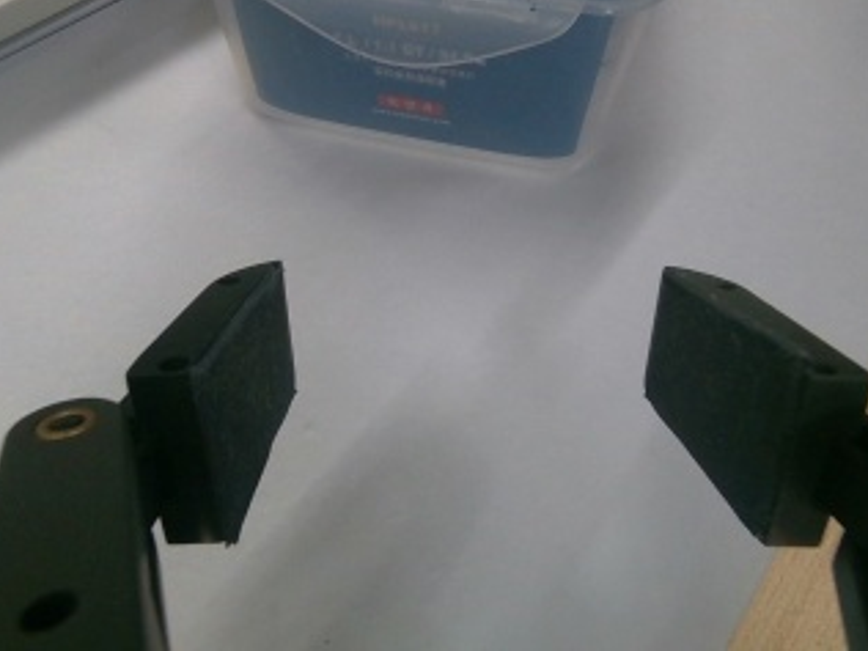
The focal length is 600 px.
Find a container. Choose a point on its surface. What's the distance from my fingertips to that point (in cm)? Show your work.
Where the fingertips would meet: at (484, 332), depth ≈ 11.2 cm
Container: at (473, 70), depth ≈ 15.2 cm
Ahead = object depth - fingertip depth = 15.2 - 11.2 = 4.0 cm
Right of the fingertips ≈ 0.1 cm
Down from the fingertips ≈ -6.6 cm
Total distance = sqrt(ahead^2 + right^2 + down^2) = sqrt(4.0^2 + 0.1^2 + (-6.6)^2) = 7.7 cm
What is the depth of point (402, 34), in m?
0.147
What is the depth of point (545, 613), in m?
0.119
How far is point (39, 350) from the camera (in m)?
0.145
